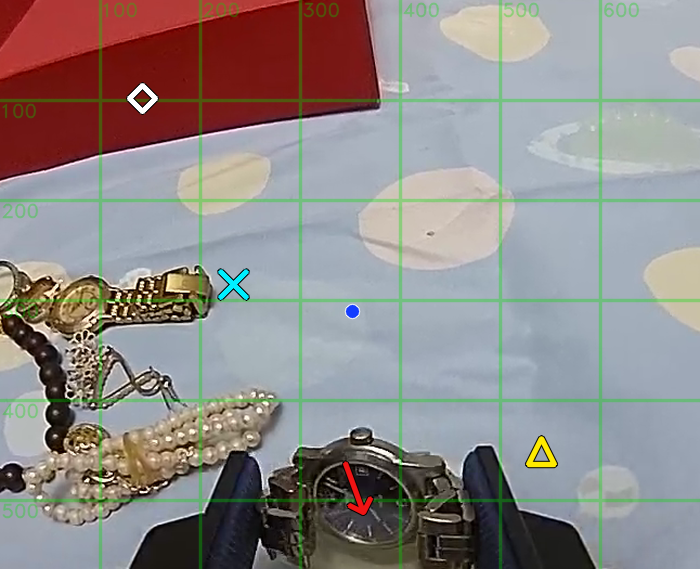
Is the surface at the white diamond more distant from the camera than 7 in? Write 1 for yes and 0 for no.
1
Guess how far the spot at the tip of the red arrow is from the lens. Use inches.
The camera is 4.5 in from the spot at the tip of the red arrow.
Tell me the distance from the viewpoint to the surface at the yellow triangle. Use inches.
Close to 5.8 in.
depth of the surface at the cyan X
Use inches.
About 7.9 in from the camera.
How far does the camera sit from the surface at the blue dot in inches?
7.3 in.
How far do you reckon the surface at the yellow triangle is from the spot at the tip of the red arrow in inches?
My estimate is 2.1 in.
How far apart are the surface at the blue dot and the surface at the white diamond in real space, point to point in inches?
About 4.8 in apart.
